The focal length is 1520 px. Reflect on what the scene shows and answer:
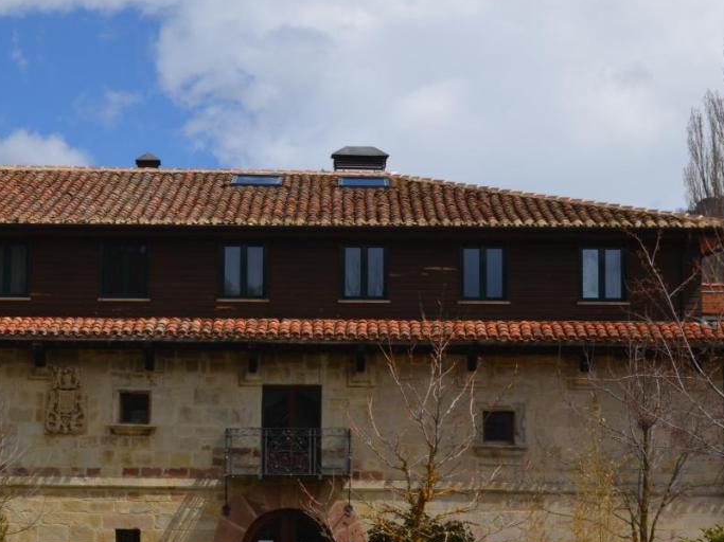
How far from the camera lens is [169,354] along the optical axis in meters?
28.5

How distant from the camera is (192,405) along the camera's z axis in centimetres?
2847

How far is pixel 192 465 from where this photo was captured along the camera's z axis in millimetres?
28299

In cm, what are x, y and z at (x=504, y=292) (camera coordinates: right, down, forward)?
(274, 42, 2940)

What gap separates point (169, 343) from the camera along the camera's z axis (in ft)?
91.9

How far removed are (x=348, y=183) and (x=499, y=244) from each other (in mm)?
4285

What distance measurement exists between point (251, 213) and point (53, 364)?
4.88 m

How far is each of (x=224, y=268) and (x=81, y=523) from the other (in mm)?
5596

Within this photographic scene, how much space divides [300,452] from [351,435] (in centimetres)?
100

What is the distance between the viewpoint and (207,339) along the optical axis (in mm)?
27704

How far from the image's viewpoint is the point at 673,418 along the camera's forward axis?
27.2 metres

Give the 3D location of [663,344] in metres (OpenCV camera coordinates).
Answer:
(5.33, 1.31, 27.14)

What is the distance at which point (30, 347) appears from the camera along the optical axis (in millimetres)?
28326

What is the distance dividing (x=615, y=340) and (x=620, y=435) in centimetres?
172

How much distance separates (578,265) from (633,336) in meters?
2.24

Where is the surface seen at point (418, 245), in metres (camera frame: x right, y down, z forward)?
(1.09, -0.50, 29.45)

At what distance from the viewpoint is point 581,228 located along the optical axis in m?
29.1

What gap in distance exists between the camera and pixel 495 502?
28.1 metres
